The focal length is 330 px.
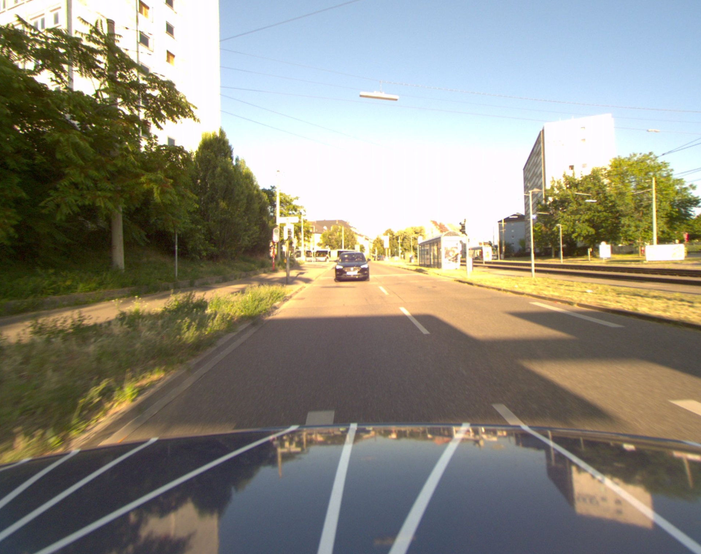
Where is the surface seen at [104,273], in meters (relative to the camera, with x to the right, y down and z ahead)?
(-8.54, -0.16, 11.64)

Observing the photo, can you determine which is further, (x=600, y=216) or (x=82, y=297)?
(x=600, y=216)

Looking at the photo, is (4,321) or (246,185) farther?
(246,185)

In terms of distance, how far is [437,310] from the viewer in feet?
30.6

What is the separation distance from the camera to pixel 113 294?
10269 mm

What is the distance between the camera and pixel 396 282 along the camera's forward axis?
17.9 meters

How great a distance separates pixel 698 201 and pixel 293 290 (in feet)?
252

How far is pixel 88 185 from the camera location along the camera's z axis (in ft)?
27.5

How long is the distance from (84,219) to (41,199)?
262 centimetres

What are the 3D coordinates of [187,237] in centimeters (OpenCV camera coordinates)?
(-814, -201, 1657)

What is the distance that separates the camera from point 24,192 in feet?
29.6

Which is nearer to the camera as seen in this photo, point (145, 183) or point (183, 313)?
point (183, 313)

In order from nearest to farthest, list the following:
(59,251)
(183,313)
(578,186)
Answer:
(183,313), (59,251), (578,186)

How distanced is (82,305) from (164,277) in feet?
12.5

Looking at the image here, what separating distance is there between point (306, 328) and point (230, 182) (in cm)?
1611

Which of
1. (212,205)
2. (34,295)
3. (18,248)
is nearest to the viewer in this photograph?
(34,295)

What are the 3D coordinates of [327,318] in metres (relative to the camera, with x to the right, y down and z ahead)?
(-0.61, 1.06, 8.77)

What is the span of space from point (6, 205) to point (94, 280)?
3053mm

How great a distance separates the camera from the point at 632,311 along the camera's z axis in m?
7.88

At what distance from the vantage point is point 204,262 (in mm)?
19925

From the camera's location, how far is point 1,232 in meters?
7.48

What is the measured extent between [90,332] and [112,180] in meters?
7.43

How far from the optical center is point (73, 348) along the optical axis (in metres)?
5.34
